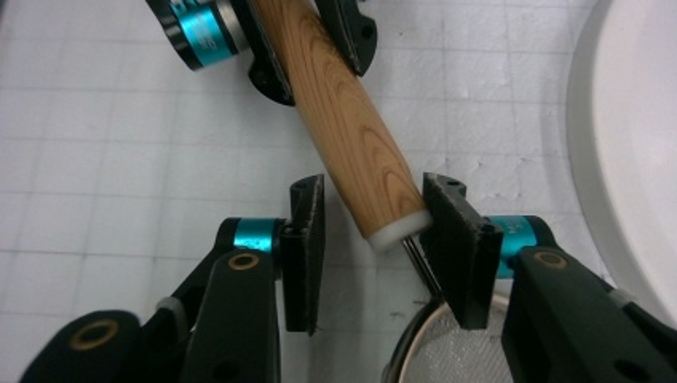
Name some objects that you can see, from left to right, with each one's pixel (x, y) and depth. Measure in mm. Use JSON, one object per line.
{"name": "metal mesh strainer", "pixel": [433, 348], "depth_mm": 102}
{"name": "white plate", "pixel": [621, 117], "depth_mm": 106}

